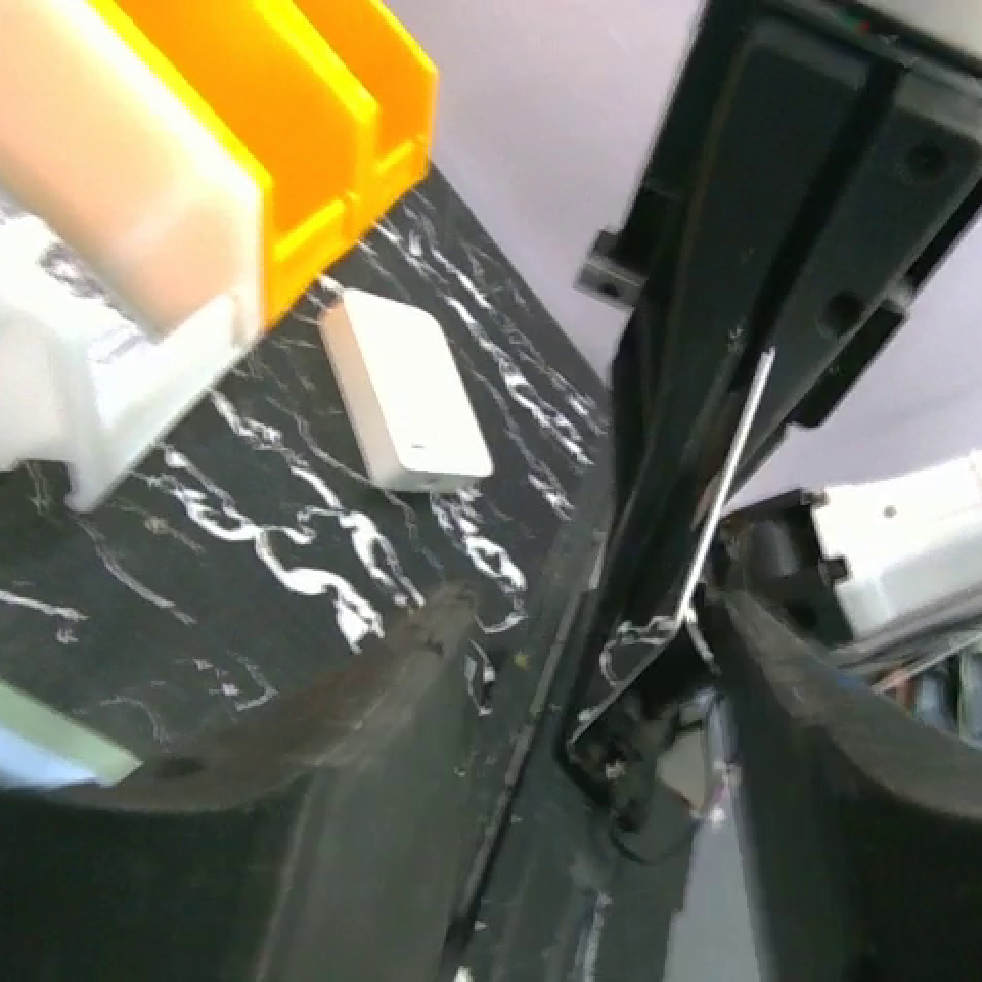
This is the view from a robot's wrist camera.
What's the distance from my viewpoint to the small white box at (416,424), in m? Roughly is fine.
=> Depth: 0.44 m.
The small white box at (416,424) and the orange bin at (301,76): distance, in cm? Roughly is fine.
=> I'd say 17 cm.
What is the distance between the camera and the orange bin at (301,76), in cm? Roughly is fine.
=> 41 cm, roughly.
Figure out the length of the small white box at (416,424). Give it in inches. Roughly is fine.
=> It's about 4 in long.
